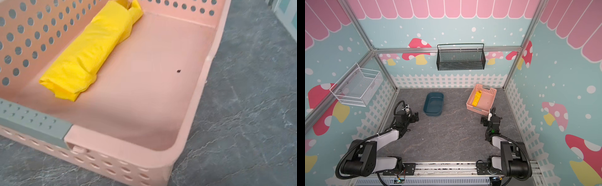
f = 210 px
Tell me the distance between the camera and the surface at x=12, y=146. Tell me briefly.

Roughly 21.5 cm.

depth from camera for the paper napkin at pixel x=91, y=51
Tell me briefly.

Approximately 26.5 cm.

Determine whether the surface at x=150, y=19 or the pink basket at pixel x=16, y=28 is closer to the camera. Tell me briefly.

The pink basket at pixel x=16, y=28.

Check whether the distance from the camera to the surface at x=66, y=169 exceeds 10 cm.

Yes.

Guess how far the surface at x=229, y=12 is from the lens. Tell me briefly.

Roughly 38.0 cm from the viewpoint.

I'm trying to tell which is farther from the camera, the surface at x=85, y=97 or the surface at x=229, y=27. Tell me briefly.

Looks like the surface at x=229, y=27.

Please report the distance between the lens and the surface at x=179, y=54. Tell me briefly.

It's 29.8 cm away.

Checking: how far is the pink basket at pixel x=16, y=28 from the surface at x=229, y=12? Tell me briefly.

About 32.4 cm, straight-line.

